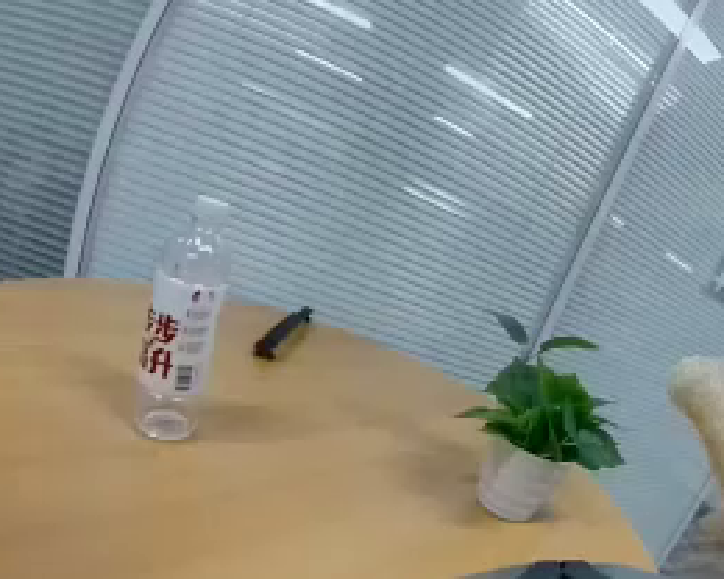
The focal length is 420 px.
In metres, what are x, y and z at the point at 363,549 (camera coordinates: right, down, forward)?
(-0.014, 0.222, 0.340)

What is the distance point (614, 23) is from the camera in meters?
0.817

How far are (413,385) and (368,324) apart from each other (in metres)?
0.247

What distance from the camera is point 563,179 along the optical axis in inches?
35.16

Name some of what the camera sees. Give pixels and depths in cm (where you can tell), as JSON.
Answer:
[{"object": "sponge", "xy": [722, 443]}, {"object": "black pen", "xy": [282, 329], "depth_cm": 74.9}]

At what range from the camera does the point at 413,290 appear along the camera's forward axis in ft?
3.109

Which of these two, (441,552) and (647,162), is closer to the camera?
(441,552)

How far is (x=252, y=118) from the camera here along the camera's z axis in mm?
918

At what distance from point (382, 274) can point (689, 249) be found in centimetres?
78.9

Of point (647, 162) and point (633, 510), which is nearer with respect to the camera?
point (647, 162)

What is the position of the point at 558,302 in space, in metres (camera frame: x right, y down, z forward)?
(0.455, 0.022, 0.928)

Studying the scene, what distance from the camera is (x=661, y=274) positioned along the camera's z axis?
890 mm

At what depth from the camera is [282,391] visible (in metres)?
0.593

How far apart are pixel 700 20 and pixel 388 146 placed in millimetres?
877

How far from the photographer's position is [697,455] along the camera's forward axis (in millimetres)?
945

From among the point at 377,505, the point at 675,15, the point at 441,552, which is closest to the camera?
the point at 441,552

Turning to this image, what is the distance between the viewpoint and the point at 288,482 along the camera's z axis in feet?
1.345

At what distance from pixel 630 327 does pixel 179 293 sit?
990 millimetres
